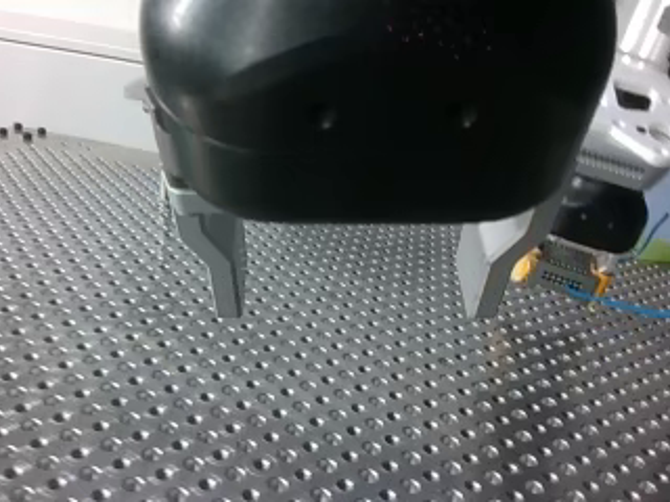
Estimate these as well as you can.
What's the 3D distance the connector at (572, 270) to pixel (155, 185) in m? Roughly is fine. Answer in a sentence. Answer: A string stretched from the connector at (572, 270) to pixel (155, 185) would measure 0.40 m.
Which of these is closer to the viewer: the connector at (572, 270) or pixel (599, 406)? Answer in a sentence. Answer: Between the connector at (572, 270) and pixel (599, 406), the one that comes first in depth is pixel (599, 406).
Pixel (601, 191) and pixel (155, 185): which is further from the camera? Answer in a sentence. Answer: As for pixel (601, 191) and pixel (155, 185), the farther away is pixel (155, 185).
